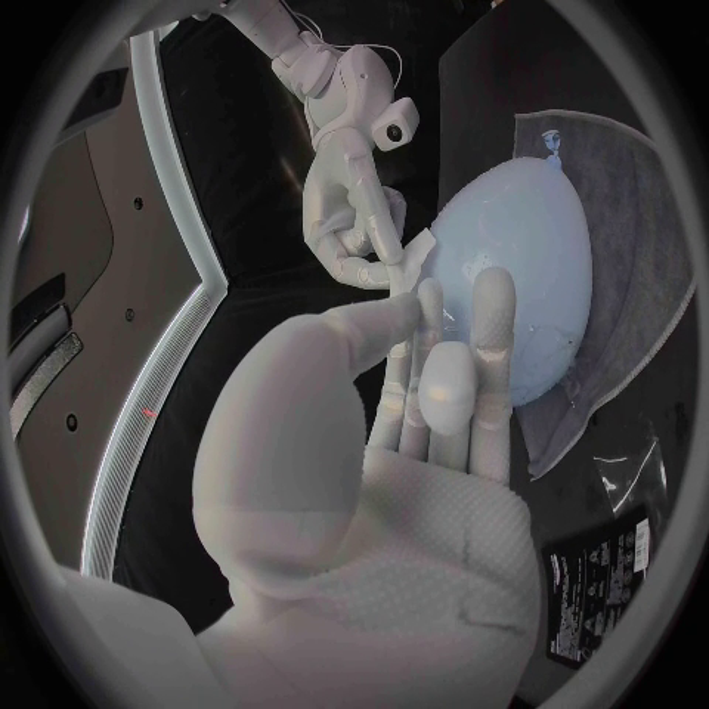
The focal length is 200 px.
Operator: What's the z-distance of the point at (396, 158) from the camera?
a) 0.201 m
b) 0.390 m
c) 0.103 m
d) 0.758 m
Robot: d) 0.758 m
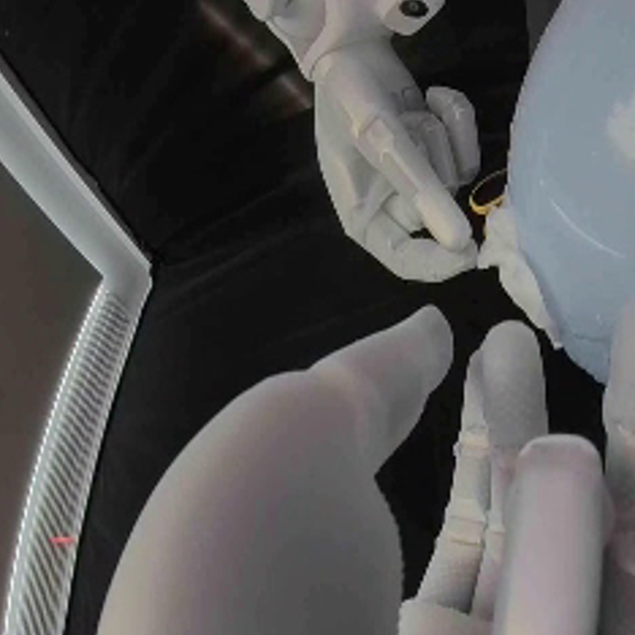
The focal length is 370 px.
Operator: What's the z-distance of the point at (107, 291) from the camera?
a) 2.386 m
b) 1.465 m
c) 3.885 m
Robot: b) 1.465 m
